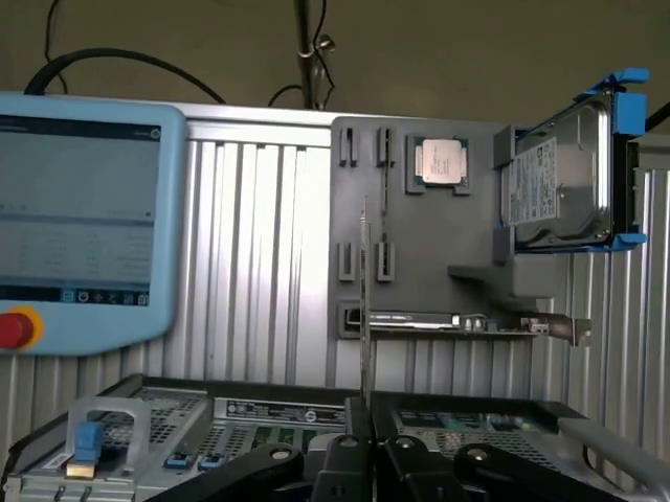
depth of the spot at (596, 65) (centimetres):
132
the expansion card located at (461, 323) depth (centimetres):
33
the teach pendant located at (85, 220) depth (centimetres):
37
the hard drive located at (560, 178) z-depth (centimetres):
31
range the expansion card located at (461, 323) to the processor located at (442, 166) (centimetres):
15
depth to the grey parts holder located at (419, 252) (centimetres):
40
